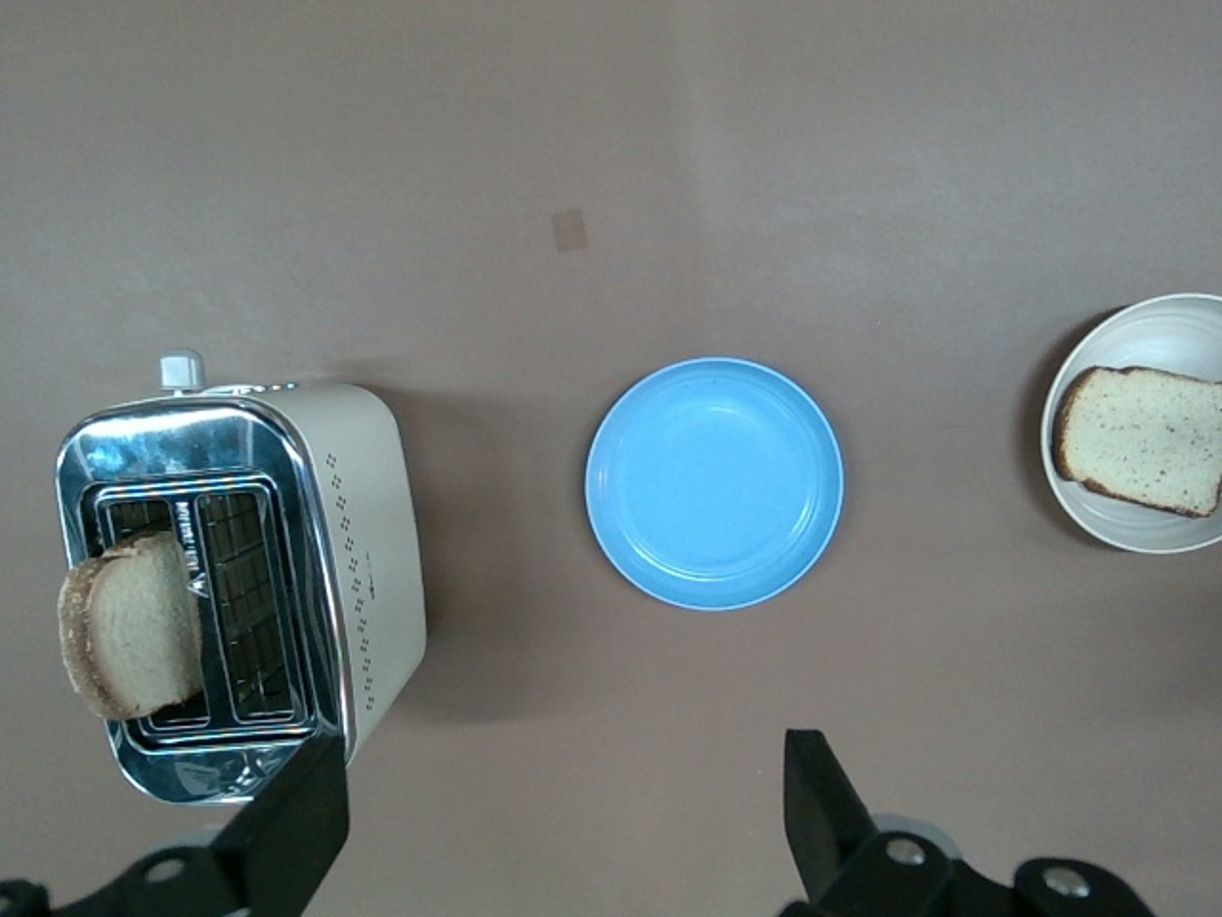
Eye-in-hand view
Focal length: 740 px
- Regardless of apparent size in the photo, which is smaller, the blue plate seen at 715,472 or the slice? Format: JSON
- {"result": "slice"}
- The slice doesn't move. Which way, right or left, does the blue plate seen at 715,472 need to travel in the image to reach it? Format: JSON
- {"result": "left"}
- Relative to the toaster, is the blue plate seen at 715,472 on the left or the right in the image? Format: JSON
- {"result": "right"}
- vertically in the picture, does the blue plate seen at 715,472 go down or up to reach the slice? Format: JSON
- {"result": "down"}
